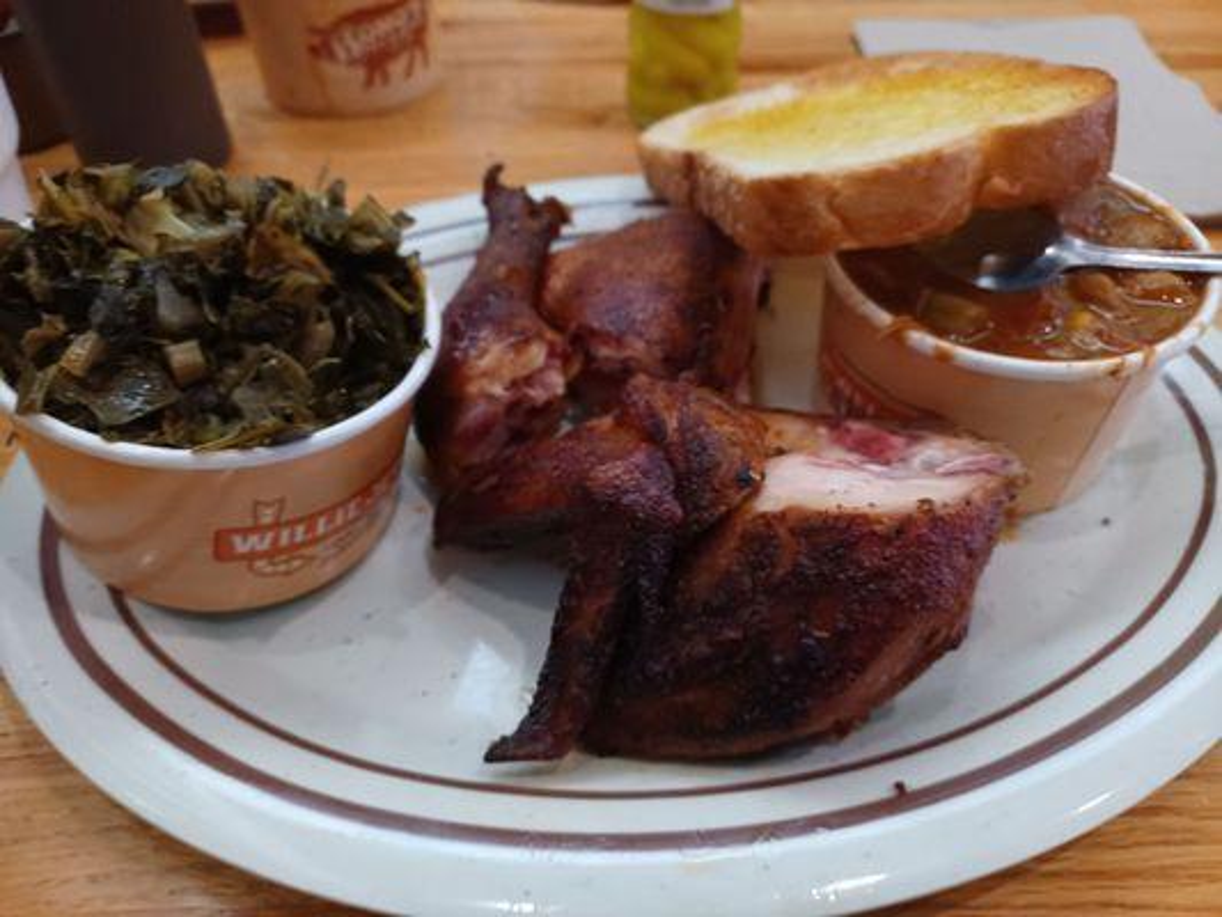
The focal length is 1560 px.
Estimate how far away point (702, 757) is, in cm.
36.3
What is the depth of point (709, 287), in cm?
44.8
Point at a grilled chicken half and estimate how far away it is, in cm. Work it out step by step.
Location: (812, 592)
Edges: (601, 753), (991, 445)
Size in pixels = sqrt((991 - 601)**2 + (753 - 445)**2) = 497 px
Physical size ~ 11.4 cm
Distance from the camera = focal length * physical size / size in pixels = 1560 * 11.4 / 497 = 35.8 cm
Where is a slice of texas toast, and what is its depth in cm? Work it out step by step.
Location: (883, 150)
Edges: (649, 182), (1113, 118)
Size in pixels = sqrt((1113 - 649)**2 + (182 - 118)**2) = 468 px
Physical size ~ 13.1 cm
Distance from the camera = focal length * physical size / size in pixels = 1560 * 13.1 / 468 = 43.7 cm
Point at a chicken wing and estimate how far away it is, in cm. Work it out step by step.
Location: (608, 528)
Edges: (489, 757), (691, 386)
Size in pixels = sqrt((691 - 489)**2 + (757 - 386)**2) = 422 px
Physical size ~ 9.9 cm
Distance from the camera = focal length * physical size / size in pixels = 1560 * 9.9 / 422 = 36.6 cm
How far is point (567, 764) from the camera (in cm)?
36.6
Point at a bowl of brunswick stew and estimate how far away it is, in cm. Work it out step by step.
Location: (1021, 342)
Edges: (819, 365), (1213, 315)
Size in pixels = sqrt((1213 - 819)**2 + (365 - 315)**2) = 397 px
Physical size ~ 10.6 cm
Distance from the camera = focal length * physical size / size in pixels = 1560 * 10.6 / 397 = 41.7 cm
